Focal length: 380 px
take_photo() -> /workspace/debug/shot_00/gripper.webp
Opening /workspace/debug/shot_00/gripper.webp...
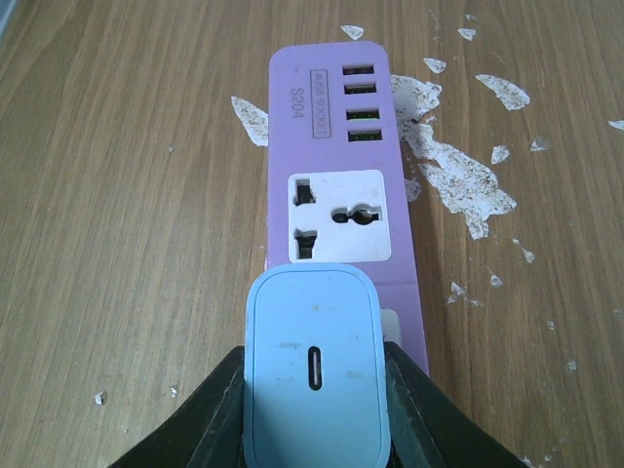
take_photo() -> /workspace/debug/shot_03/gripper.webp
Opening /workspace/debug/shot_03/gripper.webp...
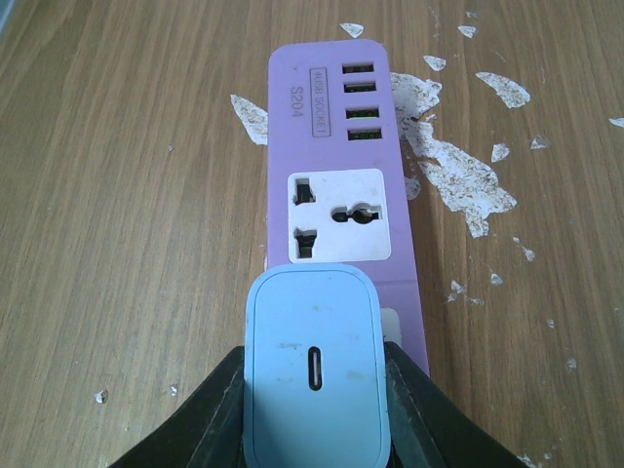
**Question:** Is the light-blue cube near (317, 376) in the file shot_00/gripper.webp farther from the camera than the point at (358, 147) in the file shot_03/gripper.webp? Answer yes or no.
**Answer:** no

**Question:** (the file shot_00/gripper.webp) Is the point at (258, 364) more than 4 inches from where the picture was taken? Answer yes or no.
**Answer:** no

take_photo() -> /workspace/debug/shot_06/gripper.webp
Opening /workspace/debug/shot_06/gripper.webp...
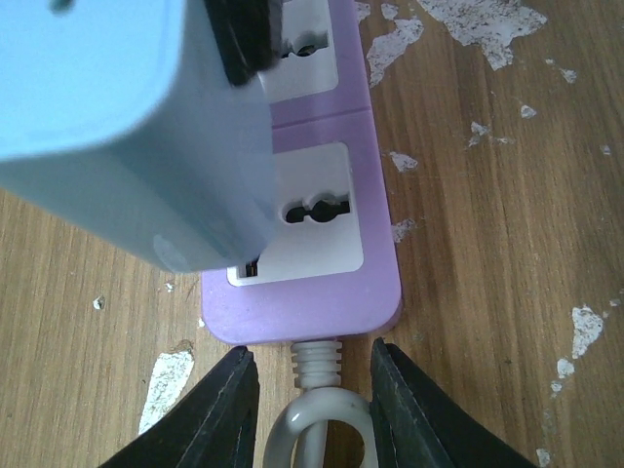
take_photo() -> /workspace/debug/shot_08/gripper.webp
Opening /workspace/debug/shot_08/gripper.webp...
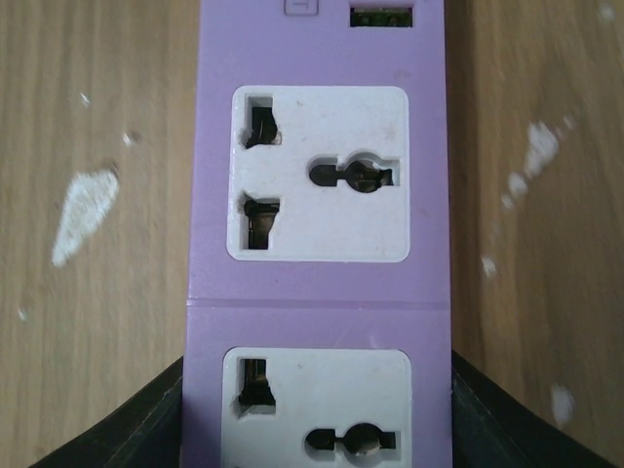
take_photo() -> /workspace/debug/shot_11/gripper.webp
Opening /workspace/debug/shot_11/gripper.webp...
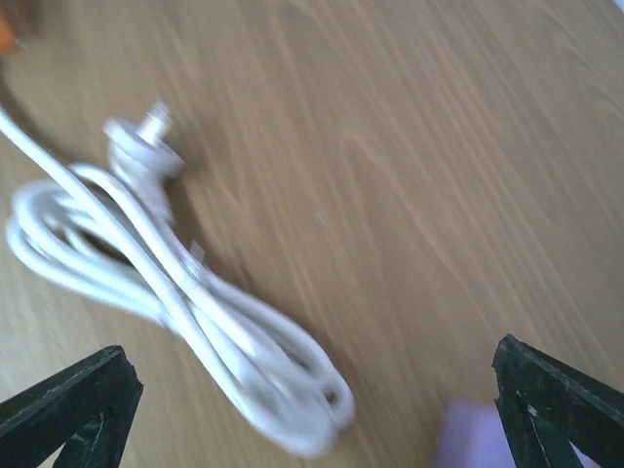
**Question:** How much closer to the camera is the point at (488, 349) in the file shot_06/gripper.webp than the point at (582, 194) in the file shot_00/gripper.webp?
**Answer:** 2.2 inches

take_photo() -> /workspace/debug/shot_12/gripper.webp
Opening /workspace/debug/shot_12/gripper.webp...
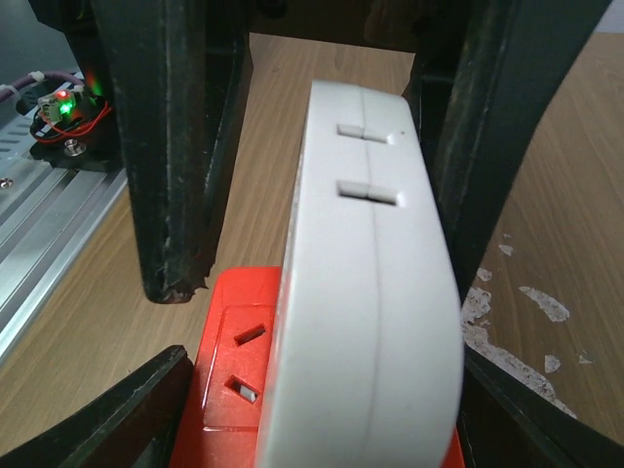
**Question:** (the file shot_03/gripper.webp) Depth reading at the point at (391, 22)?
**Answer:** 7.8 inches

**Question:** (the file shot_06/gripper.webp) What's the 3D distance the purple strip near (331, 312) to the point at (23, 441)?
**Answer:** 4.8 inches

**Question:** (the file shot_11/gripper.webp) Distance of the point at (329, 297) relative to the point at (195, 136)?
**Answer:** 4.5 inches

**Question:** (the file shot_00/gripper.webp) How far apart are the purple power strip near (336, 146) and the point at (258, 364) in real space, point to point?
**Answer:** 3.5 inches

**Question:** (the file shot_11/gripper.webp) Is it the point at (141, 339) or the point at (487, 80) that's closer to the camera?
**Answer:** the point at (141, 339)

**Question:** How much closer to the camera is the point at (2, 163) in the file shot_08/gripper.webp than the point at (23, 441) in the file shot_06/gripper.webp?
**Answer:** 0.8 inches

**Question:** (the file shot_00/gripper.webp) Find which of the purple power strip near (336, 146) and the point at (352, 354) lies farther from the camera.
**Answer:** the purple power strip near (336, 146)

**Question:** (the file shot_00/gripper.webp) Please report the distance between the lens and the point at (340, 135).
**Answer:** 5.5 inches

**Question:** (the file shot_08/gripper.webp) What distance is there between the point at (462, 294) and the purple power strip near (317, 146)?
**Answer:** 2.2 inches

